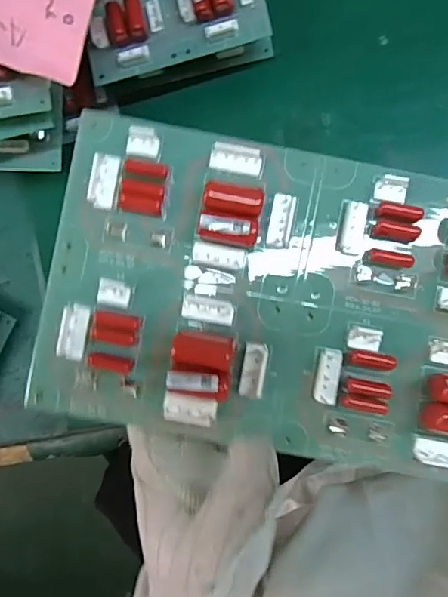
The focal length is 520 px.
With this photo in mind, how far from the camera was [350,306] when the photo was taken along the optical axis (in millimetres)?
202

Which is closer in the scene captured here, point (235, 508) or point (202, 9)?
point (235, 508)

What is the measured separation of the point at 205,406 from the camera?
20.0 centimetres

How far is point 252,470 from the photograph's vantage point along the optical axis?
0.639 feet

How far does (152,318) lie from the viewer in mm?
204

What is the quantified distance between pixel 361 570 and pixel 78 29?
11.65 inches

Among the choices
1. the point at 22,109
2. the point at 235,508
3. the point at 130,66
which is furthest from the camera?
the point at 130,66

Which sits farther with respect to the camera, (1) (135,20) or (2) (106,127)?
(1) (135,20)

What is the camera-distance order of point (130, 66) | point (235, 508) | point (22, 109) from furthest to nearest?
1. point (130, 66)
2. point (22, 109)
3. point (235, 508)

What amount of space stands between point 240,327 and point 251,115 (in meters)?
0.22

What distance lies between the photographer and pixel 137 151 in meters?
0.20

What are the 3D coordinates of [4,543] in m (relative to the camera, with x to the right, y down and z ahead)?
(-0.508, 0.571, 1.242)

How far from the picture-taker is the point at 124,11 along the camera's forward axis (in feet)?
1.06

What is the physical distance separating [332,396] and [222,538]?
67mm

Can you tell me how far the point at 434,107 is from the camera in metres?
0.35

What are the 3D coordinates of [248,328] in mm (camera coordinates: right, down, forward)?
(10, 12, 203)

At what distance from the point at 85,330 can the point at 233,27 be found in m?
0.22

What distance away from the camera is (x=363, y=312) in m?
0.20

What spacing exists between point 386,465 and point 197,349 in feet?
0.28

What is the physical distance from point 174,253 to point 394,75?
249 millimetres

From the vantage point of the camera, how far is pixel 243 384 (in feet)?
0.65

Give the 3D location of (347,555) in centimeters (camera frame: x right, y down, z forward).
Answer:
(6.0, 12.3, 24.7)

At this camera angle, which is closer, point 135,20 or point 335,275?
point 335,275
